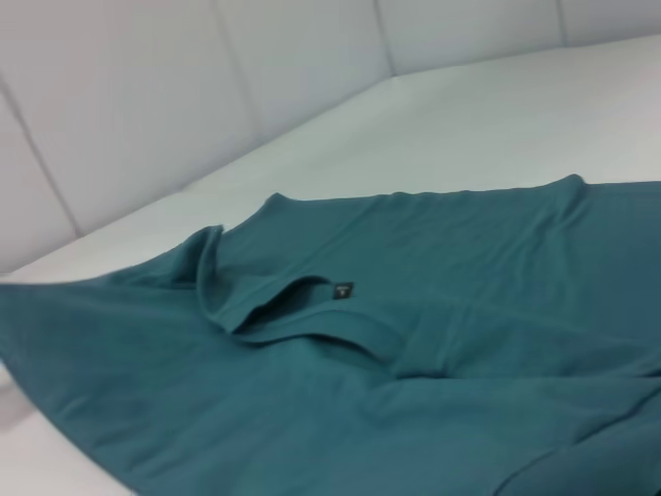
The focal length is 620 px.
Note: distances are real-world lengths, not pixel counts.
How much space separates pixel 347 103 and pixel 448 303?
2.994 feet

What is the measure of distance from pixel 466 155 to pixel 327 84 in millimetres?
604

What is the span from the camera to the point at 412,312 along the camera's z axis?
436 millimetres

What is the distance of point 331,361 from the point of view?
409 mm

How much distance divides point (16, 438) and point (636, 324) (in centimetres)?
41.8

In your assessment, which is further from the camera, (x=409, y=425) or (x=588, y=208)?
(x=588, y=208)

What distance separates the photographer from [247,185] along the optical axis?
3.023 feet

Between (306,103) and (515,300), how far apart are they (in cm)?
90.7

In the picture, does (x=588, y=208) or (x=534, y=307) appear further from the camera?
(x=588, y=208)

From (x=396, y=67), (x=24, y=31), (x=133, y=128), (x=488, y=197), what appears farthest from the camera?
(x=396, y=67)

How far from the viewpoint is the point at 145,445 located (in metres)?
0.388

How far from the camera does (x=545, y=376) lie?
33.5cm

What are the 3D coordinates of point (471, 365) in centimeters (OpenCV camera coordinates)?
(7.8, 6.7, 36.5)

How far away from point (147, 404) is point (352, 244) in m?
0.245

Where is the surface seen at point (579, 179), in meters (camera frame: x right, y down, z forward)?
(0.218, -0.064, 0.564)

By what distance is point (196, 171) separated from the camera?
1.080 m

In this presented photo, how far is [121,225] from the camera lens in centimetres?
92.7

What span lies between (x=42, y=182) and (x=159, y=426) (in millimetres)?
621

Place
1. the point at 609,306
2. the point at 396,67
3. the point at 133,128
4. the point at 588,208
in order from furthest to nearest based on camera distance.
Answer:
the point at 396,67 > the point at 133,128 > the point at 588,208 > the point at 609,306

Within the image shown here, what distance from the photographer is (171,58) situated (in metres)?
1.030

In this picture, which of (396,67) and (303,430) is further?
(396,67)

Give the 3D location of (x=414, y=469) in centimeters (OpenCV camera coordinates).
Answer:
(3.8, 10.6, 30.5)

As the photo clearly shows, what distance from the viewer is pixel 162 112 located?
102.6cm
